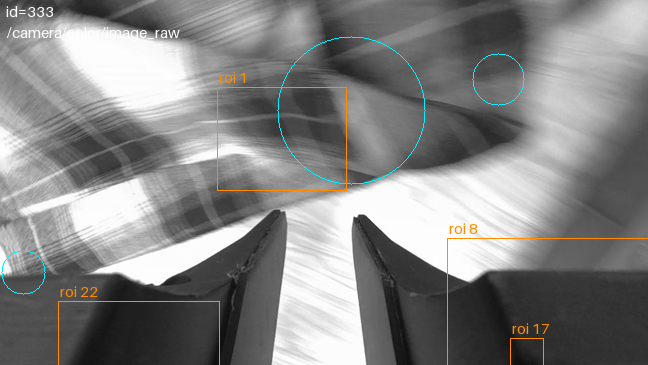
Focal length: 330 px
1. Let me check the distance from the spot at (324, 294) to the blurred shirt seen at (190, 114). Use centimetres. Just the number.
17.4
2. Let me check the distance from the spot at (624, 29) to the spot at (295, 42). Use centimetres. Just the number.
18.9
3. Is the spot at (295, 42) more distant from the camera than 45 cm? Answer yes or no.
no
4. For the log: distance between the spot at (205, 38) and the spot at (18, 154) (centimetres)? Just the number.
14.8
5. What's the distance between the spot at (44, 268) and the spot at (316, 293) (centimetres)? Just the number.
21.3
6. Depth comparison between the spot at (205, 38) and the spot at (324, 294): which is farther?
spot at (324, 294)
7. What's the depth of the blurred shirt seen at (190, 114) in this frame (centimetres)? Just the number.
19.8
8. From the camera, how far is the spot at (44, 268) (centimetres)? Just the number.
25.2
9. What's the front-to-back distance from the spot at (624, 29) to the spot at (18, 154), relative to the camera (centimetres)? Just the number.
3.0
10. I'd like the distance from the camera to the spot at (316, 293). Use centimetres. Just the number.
27.2
